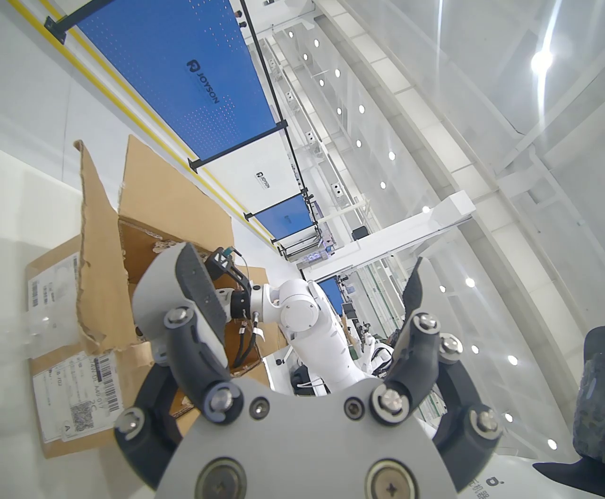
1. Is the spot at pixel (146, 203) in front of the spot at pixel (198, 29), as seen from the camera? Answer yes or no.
Yes
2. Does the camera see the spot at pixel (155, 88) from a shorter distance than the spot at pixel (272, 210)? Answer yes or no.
Yes
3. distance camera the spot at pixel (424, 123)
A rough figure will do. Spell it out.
Nineteen feet
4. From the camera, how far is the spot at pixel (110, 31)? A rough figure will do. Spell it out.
Four feet
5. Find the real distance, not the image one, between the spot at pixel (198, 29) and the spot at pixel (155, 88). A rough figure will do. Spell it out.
Two feet
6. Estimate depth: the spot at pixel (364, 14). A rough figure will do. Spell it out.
Twenty-one feet
